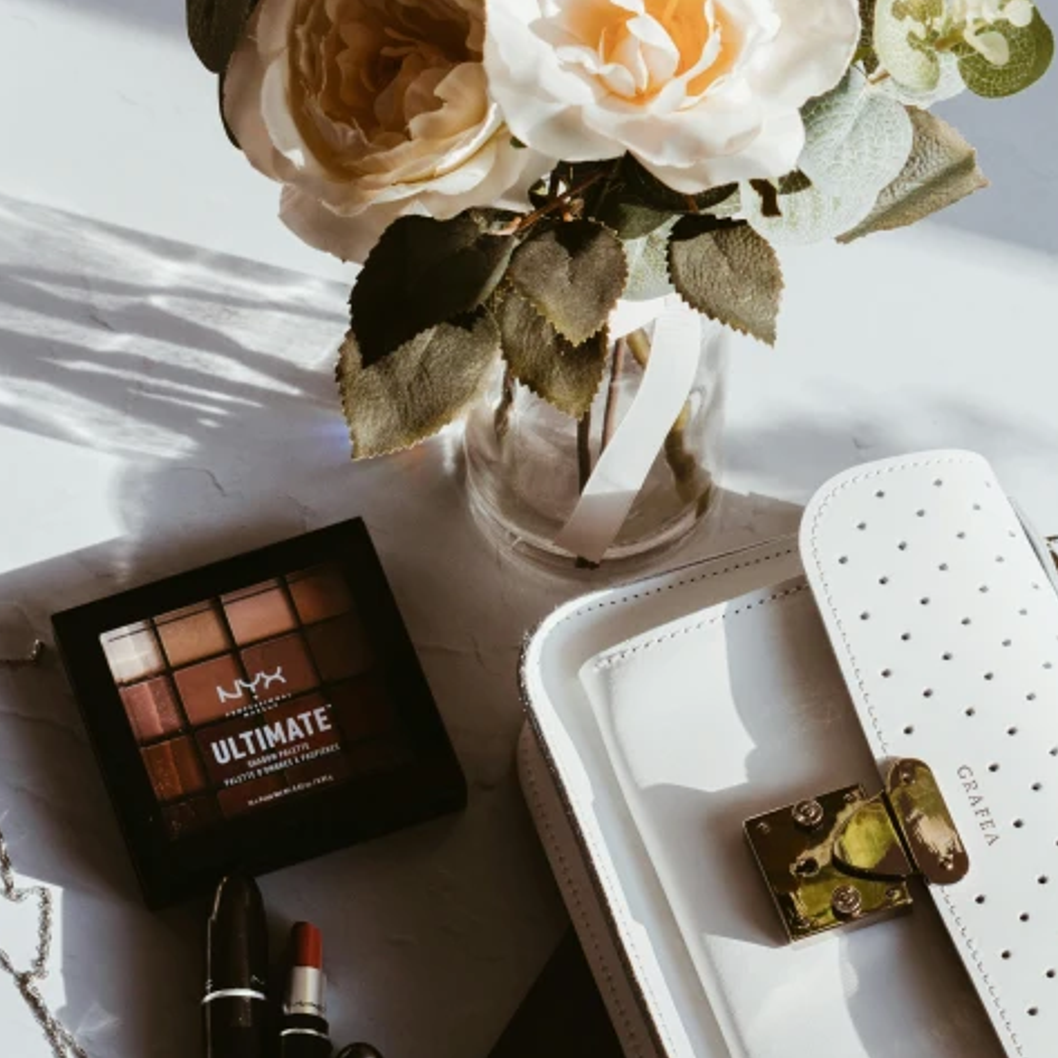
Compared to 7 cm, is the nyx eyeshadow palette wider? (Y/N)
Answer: Y
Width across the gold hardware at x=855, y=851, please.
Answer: 4 cm
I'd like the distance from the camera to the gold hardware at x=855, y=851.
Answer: 73 cm
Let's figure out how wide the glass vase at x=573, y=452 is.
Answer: 8 cm
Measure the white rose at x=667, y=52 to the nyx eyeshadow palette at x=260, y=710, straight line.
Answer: 33 cm
